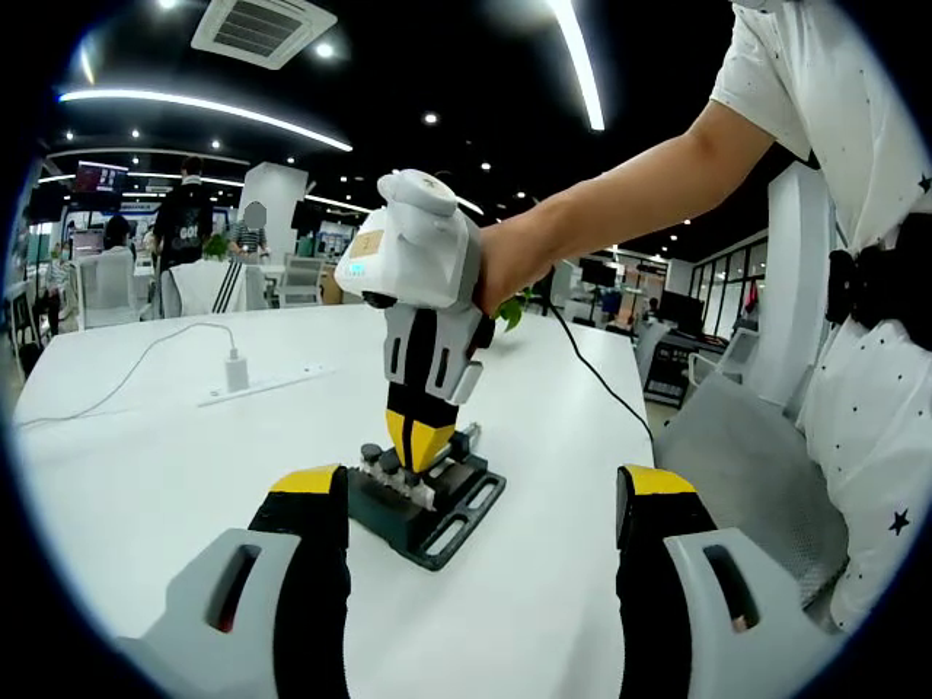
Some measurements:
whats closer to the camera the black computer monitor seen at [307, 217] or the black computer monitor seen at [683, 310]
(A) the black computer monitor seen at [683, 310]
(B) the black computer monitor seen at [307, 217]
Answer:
A
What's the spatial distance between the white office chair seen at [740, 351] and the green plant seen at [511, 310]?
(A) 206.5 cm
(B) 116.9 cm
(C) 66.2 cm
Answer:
A
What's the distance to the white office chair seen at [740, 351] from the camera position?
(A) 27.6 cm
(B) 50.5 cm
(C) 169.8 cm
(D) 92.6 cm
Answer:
C
